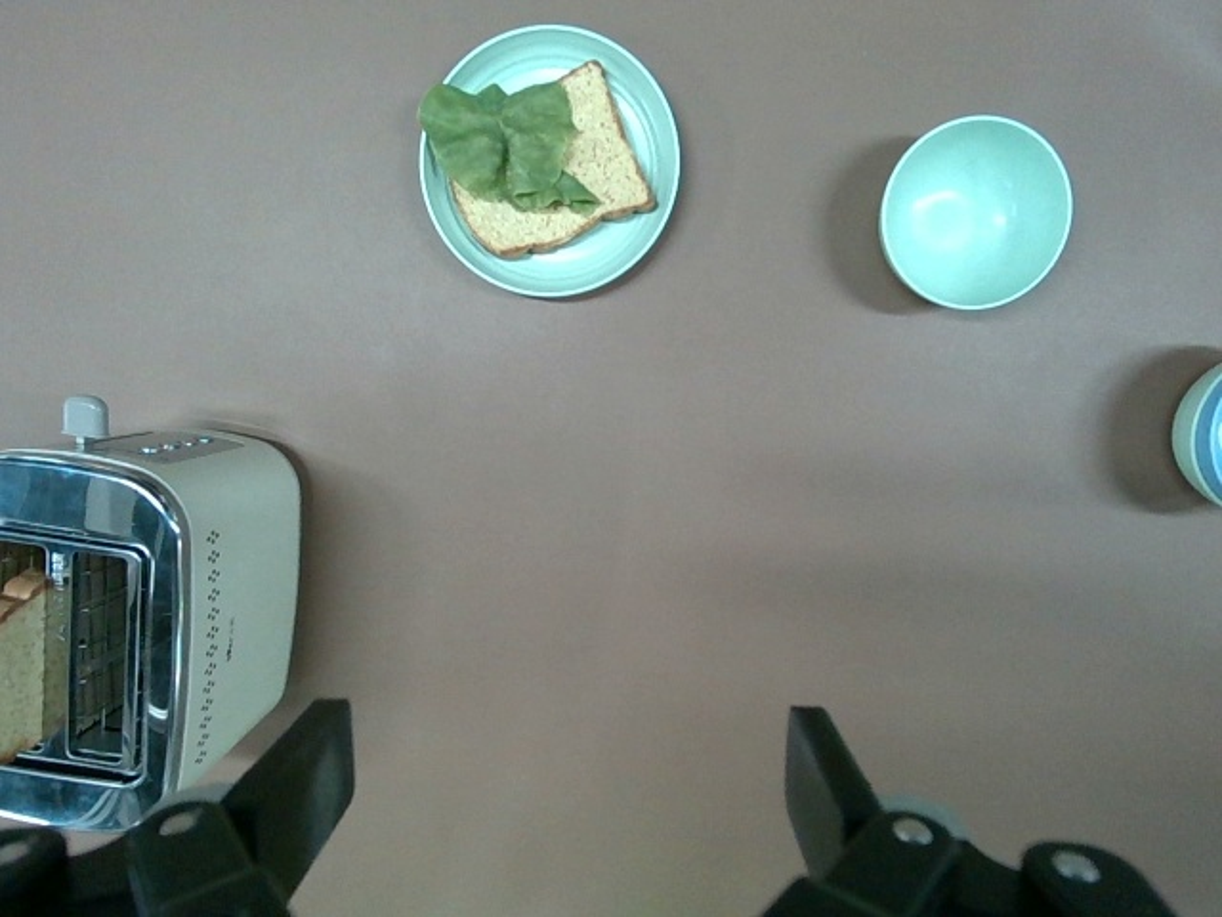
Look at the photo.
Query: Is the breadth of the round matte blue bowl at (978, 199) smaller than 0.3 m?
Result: Yes.
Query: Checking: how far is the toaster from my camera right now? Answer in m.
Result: 0.452
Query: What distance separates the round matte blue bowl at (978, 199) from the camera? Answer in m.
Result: 0.563
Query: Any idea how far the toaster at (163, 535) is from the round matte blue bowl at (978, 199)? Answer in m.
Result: 0.619
